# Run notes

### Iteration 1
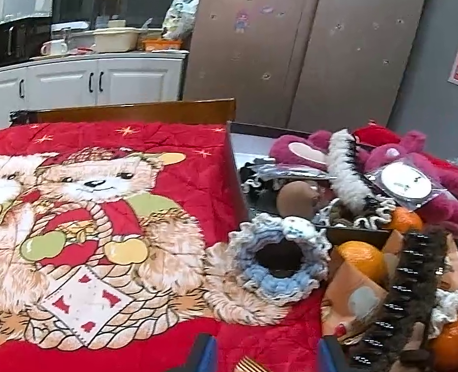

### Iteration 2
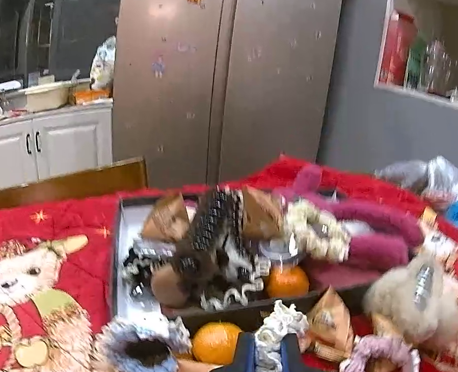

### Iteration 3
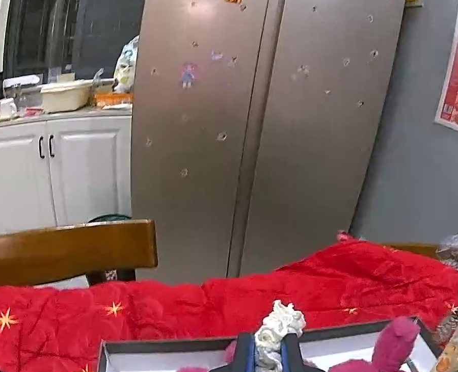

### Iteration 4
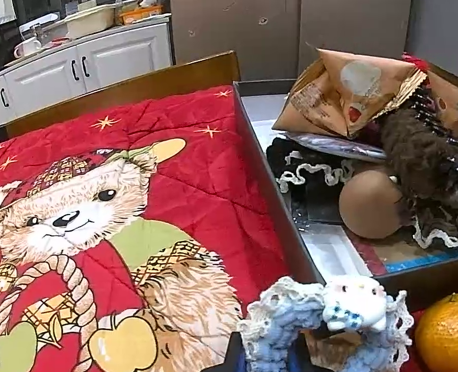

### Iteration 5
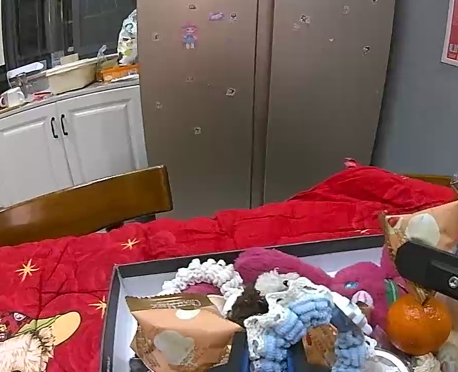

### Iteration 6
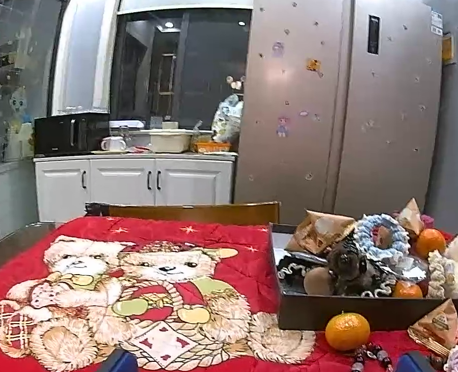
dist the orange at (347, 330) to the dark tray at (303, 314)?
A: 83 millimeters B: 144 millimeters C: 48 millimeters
C
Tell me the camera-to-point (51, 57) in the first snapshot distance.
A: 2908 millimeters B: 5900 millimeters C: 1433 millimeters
C
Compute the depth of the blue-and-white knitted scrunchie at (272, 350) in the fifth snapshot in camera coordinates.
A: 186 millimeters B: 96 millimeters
B
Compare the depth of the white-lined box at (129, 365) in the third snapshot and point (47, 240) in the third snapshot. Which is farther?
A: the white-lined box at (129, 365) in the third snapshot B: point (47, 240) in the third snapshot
B
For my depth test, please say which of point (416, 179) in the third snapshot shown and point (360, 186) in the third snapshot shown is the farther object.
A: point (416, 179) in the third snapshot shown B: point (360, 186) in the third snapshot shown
B
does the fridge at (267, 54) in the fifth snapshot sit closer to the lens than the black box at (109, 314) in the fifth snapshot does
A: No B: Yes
A
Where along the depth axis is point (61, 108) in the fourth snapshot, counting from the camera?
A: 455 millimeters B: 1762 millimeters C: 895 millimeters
A
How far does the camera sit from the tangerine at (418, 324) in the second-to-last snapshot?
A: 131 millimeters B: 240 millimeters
A
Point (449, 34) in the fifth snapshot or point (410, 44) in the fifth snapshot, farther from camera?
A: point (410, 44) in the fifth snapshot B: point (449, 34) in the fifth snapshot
A
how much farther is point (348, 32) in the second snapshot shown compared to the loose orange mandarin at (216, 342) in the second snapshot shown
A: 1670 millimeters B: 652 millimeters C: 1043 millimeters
C
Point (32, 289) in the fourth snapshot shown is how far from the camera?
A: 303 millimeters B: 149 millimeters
B
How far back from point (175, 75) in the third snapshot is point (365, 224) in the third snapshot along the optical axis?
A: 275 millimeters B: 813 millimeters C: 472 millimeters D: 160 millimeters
A
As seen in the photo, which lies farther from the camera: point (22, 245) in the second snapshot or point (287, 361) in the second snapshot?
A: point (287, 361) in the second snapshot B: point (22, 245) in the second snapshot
B
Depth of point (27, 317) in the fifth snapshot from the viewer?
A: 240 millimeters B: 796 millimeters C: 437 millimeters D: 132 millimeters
A
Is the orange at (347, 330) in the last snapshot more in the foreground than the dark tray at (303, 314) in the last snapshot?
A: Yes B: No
A
